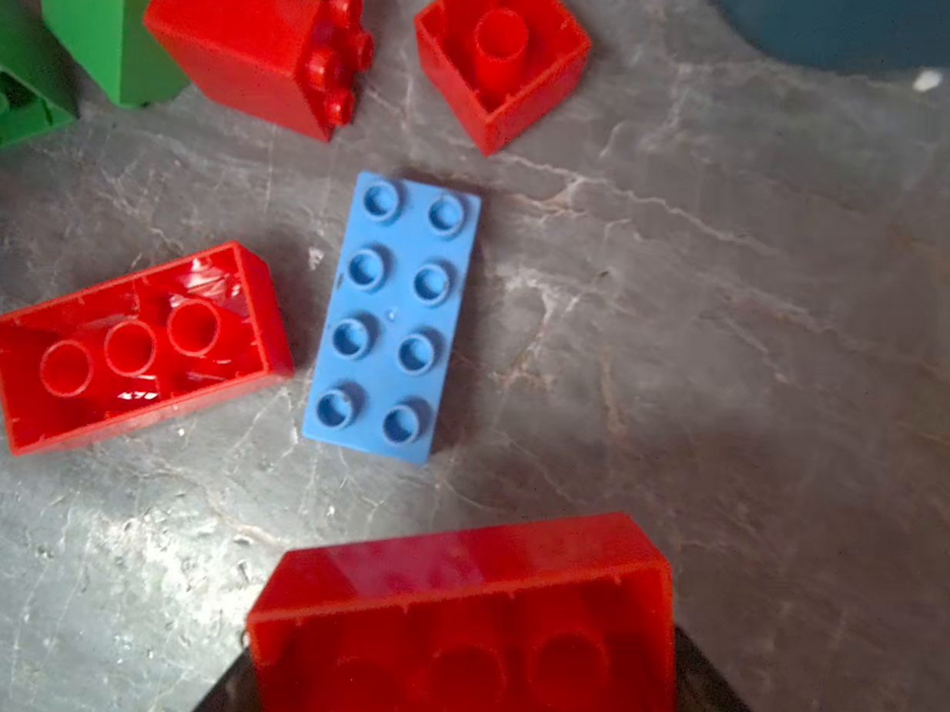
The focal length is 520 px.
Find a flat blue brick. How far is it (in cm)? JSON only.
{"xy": [393, 316], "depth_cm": 12.8}
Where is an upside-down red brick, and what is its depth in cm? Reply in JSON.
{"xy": [138, 347], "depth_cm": 13.1}
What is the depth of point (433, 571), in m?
0.08
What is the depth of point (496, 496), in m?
0.14
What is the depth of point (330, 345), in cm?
12.3
